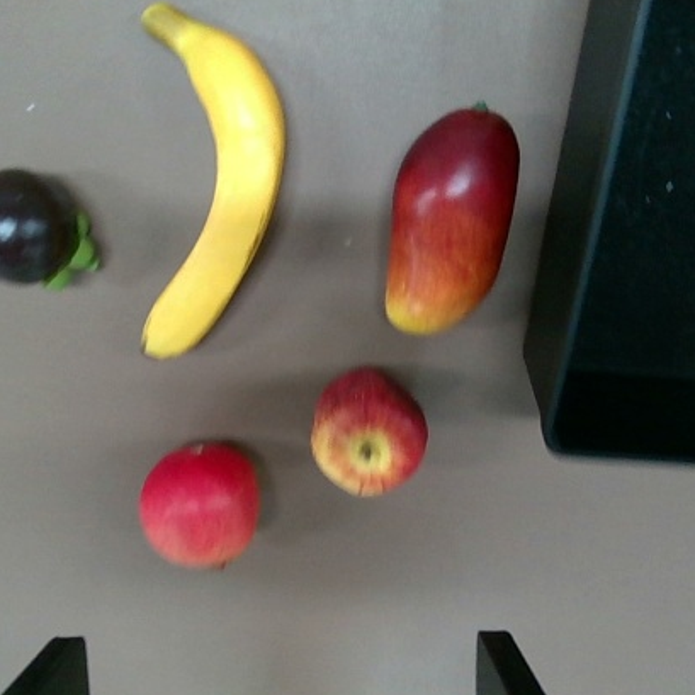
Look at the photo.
- If you pull the yellow banana toward the centre of the photo, on which side of it are you, right or left?
- right
- If someone blew on the yellow banana from the side facing away from the middle of the photo, which way would it drift in the image, right or left?
- right
